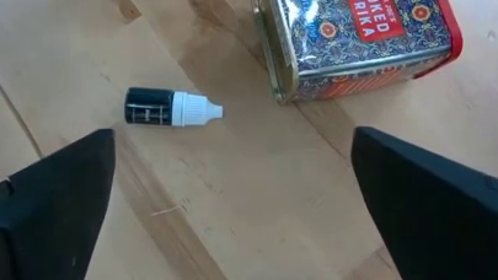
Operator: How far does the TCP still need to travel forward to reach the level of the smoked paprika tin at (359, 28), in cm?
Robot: Around 8.2 centimeters forward.
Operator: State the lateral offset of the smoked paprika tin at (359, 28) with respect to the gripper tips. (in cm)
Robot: Roughly 5.9 centimeters to the right.
